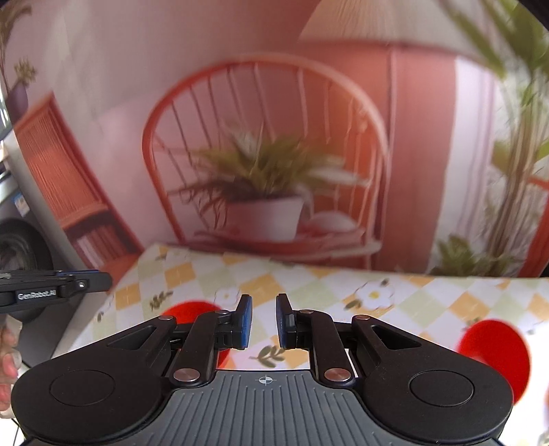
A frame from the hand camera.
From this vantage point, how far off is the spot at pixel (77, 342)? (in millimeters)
About 350 mm from the camera.
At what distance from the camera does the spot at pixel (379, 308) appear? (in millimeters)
Around 320 mm.
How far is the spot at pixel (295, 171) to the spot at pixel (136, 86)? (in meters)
I get 0.295 m.
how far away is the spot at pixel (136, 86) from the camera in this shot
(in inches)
Depth: 12.3 in.
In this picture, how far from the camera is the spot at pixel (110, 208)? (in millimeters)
Somewhere near 507 mm.
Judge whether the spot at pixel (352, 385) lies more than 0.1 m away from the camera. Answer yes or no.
No.
